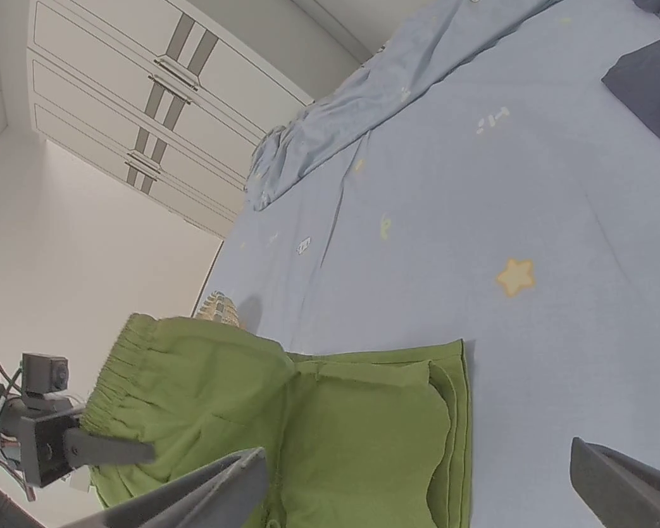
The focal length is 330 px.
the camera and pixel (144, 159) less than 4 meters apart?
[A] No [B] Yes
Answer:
B
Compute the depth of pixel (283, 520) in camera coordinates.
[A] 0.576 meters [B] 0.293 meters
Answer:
B
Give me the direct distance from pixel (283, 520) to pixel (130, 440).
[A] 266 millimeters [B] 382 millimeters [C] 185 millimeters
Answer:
C
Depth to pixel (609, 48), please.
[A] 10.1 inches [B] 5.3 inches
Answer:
A
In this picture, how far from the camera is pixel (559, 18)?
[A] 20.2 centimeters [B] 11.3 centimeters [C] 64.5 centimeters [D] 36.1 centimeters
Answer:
D
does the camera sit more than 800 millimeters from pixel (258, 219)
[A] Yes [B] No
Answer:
A
